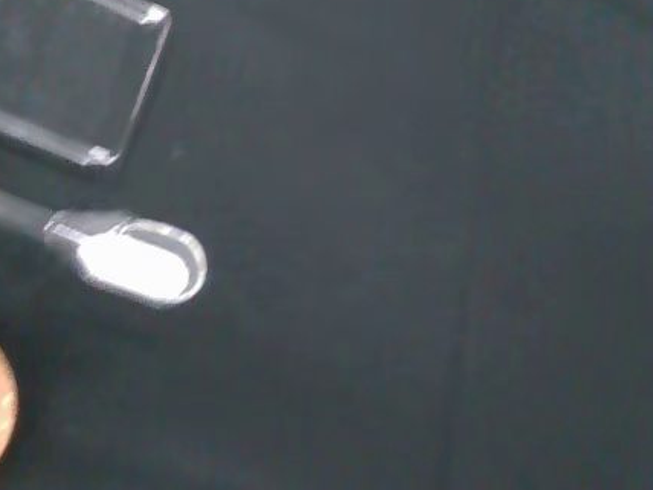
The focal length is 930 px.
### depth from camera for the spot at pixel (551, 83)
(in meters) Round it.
0.59

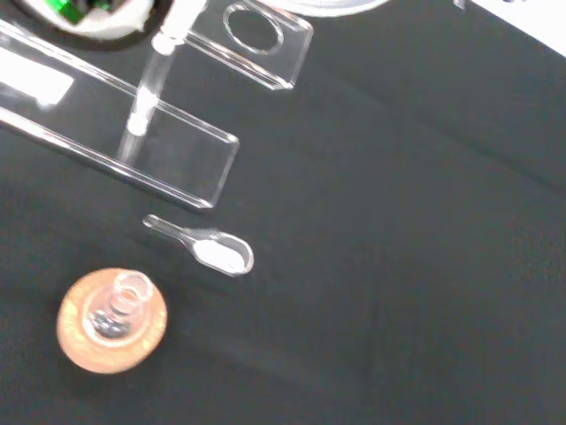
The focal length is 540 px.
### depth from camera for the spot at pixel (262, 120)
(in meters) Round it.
0.61

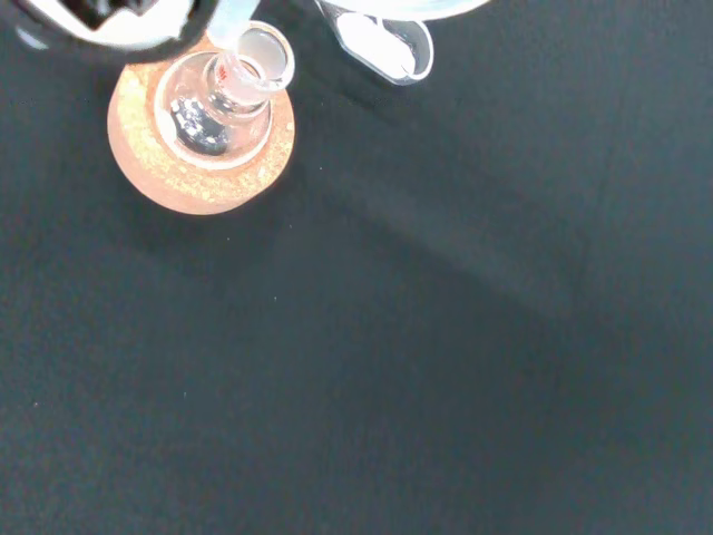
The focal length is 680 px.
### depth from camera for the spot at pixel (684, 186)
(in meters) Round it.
0.48

